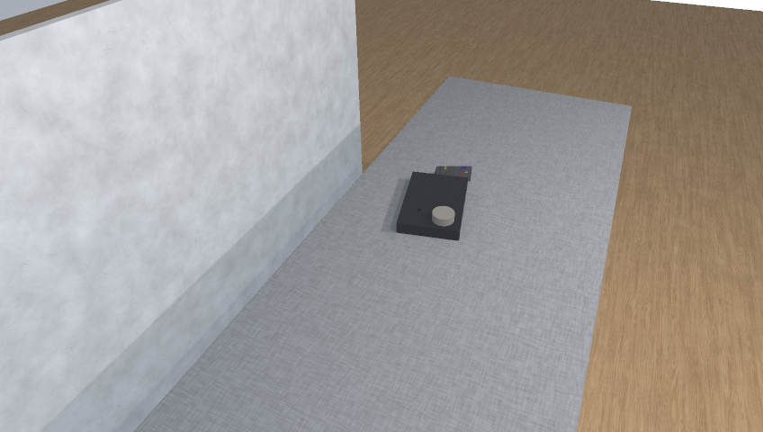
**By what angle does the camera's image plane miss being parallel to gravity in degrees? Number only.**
38

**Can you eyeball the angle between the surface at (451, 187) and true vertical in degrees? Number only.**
90

